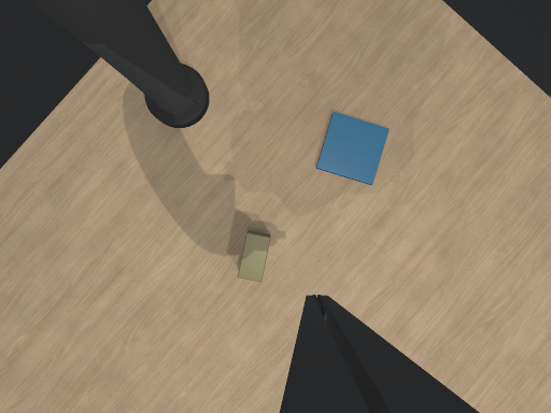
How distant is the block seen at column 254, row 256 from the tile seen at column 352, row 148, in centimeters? about 21.5 cm
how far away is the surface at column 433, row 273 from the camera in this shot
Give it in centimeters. about 44.4 cm
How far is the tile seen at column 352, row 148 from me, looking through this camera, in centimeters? about 43.4 cm
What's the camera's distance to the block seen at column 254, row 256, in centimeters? about 39.5 cm
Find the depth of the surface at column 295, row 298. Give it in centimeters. about 43.9 cm
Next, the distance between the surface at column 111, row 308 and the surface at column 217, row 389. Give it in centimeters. about 20.2 cm
